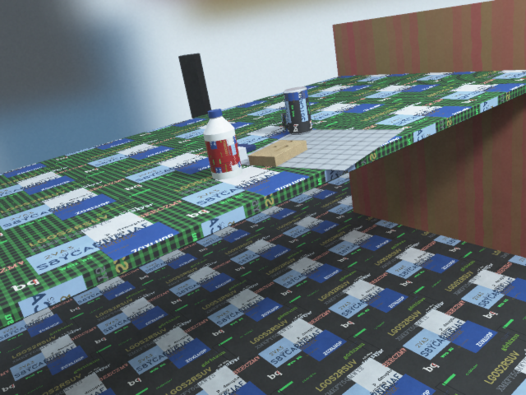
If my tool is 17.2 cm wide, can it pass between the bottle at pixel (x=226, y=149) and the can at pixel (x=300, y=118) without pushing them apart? yes
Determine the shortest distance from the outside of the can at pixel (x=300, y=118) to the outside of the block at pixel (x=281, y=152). approx. 12.8 cm
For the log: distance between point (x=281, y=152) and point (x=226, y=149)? approx. 13.3 cm
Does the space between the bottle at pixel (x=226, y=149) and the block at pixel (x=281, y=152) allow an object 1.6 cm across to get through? yes
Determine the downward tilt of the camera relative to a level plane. approx. 20°
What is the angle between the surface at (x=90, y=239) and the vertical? approx. 90°
